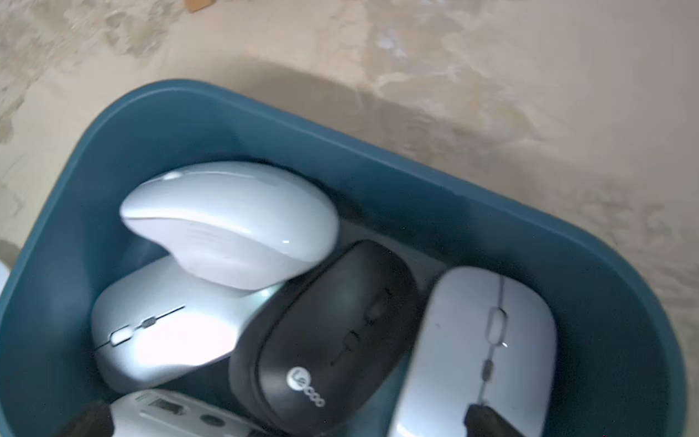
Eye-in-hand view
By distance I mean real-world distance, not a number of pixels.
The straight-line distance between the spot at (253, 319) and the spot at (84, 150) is 0.107 m.
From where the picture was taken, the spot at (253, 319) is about 0.174 m away.
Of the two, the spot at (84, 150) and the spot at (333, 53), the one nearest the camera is the spot at (84, 150).
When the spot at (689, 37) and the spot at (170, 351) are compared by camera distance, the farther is the spot at (689, 37).
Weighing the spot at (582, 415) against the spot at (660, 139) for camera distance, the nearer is the spot at (582, 415).
